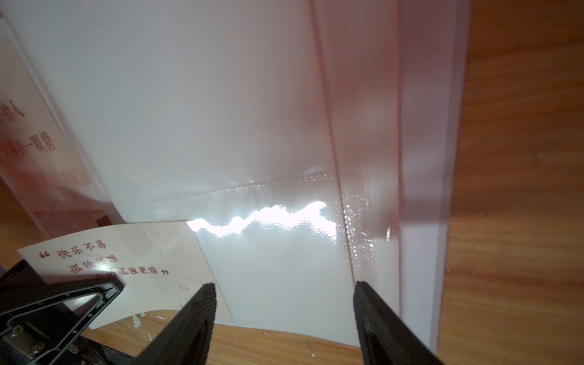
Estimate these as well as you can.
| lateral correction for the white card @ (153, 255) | left |
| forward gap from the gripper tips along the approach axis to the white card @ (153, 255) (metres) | 0.070 |
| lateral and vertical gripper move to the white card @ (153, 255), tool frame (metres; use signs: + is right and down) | -0.119, 0.049 |
